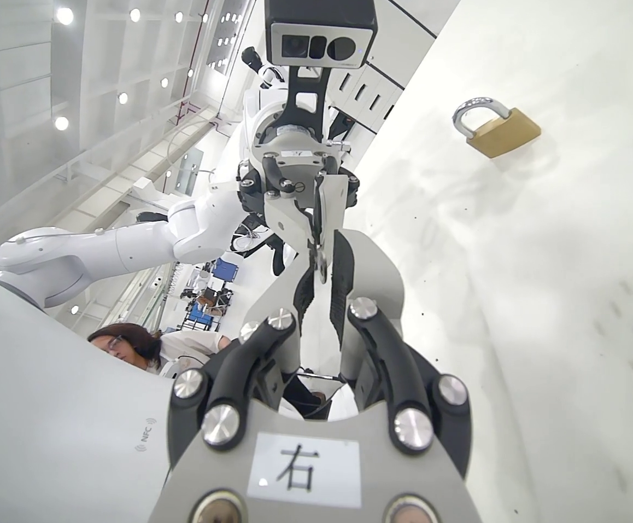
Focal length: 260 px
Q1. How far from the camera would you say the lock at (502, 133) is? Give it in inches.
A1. Depth: 8.0in.

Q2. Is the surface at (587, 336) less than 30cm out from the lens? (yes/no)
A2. yes

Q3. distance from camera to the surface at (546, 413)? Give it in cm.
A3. About 13.6cm.

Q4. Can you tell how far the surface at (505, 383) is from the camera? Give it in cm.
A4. 16.1cm from the camera.

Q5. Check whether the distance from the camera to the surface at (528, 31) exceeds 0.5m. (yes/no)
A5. no

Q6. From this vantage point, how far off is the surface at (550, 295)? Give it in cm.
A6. I'd estimate 15.3cm.

